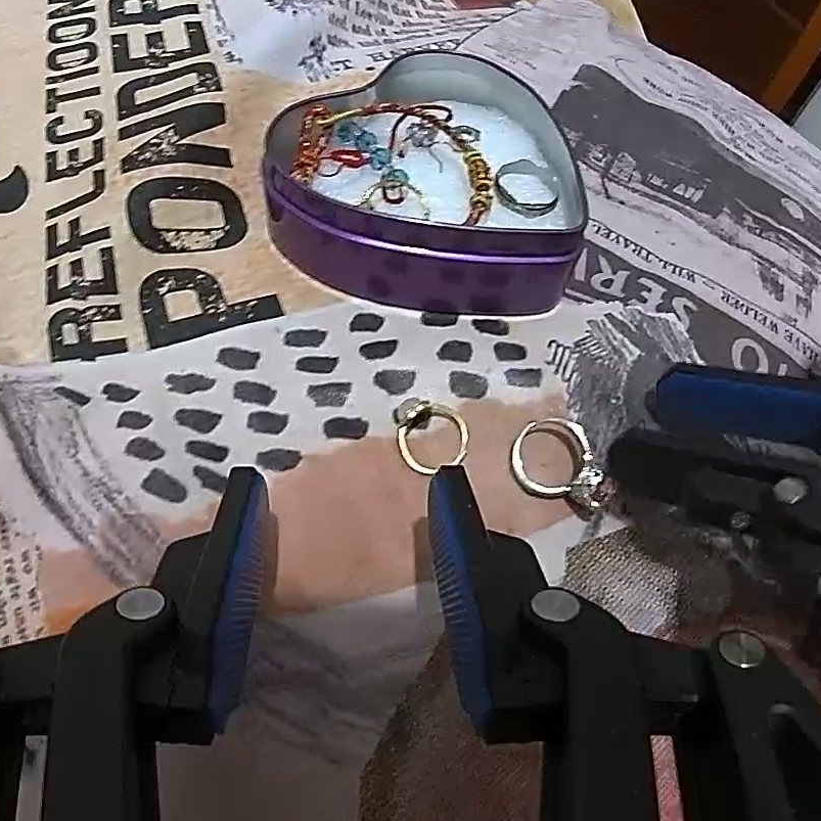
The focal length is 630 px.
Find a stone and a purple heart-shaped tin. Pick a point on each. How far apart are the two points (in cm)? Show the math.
Stone: pixel (560, 463), depth ~ 16.4 cm
Purple heart-shaped tin: pixel (432, 264), depth ~ 17.6 cm
Gap in the image plane ~ 6.5 cm
Depth gap = 17.6 - 16.4 = 1.2 cm
Total distance = sqrt(gap in the image plane**2 + depth gap**2) = sqrt(6.5**2 + 1.2**2) = 6.6 cm
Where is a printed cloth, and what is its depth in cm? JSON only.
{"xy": [64, 202], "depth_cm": 19.3}
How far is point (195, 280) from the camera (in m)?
0.19
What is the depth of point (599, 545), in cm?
15.1
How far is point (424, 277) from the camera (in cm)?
18.0
